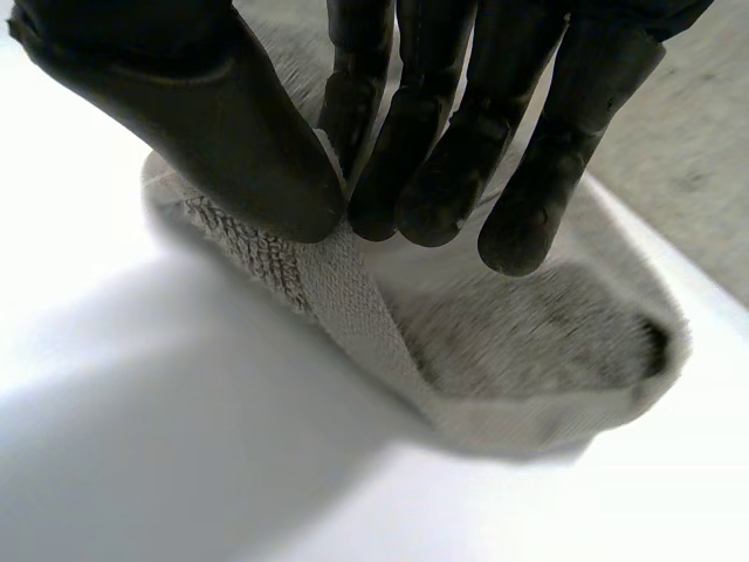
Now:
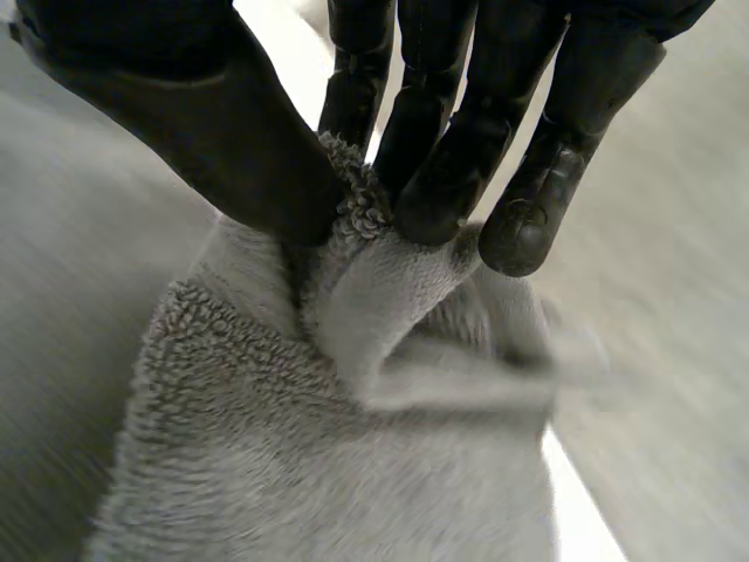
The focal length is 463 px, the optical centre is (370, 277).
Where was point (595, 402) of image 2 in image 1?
[683, 185]
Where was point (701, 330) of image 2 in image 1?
out of view
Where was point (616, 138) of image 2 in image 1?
out of view
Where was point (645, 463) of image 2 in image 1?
[746, 221]
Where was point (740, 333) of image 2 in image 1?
out of view
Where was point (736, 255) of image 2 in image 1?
out of view
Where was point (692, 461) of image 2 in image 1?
out of view
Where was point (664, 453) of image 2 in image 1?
out of view
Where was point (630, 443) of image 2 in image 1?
[726, 209]
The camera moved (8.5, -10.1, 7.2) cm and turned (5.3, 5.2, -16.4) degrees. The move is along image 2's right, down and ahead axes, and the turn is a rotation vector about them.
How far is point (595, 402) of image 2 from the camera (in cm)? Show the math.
Same point in image 1: (683, 185)
Lens distortion: small
With the camera's turn undone = (683, 185) rotated by (-5.3, -5.2, 16.4) degrees = (630, 312)
Parallax in y = 312 - 402 = -90 px
Pixels from centre = 312 - 277 = 35 px
Depth = (focal length · move down - pixels from centre · move ahead) / parallax = (463 · (-10.1) - 35 · 7.2) / (-90) = (-4676.3 - 252) / (-90) = -4928.3 / (-90) = 54.8 cm
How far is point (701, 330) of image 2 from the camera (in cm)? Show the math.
Same point in image 1: out of view, so can't triangulate
Estimated depth ≈ 49.1 cm
